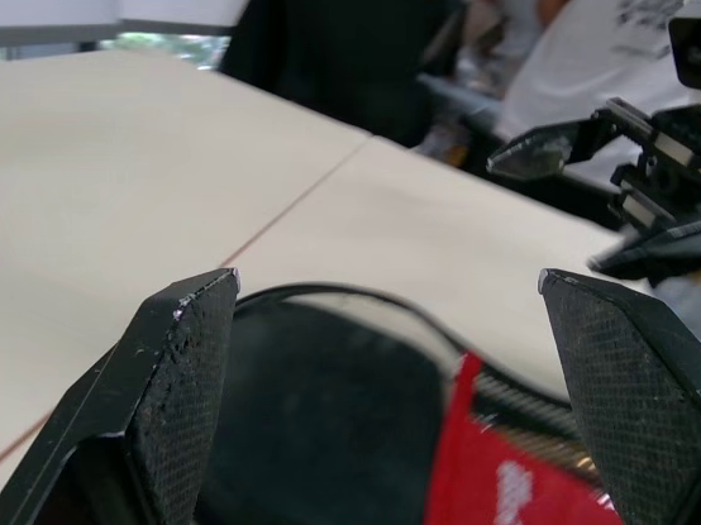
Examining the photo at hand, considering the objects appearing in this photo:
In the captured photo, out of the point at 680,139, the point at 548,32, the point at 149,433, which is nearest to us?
the point at 149,433

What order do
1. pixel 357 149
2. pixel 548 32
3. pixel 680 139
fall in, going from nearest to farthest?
pixel 680 139 → pixel 357 149 → pixel 548 32

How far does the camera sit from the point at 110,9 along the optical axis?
2.724 ft

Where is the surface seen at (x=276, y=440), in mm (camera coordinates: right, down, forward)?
(-35, 84, 236)

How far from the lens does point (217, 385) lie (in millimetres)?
88

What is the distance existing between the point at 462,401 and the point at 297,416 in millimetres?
92

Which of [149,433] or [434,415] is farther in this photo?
[434,415]

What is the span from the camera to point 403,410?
11.02 inches

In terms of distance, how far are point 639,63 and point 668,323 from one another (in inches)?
37.54

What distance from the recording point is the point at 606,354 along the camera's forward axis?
8.0 cm

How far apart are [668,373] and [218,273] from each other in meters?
0.075

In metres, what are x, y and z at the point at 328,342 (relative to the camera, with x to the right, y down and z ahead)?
(-0.013, 0.048, 0.304)

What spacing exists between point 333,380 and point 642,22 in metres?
0.879

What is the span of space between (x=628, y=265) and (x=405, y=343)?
0.524 feet

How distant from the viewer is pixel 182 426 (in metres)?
0.071

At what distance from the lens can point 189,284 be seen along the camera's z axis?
0.287 ft

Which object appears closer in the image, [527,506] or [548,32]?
[527,506]

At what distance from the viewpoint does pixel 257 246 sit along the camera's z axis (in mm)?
375

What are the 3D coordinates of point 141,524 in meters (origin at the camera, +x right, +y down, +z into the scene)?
(-0.027, 0.033, 0.063)

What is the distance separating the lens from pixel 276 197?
450 mm

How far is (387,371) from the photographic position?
30.0cm

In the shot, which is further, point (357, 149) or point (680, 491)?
point (357, 149)

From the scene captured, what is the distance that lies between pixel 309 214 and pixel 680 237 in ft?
1.000
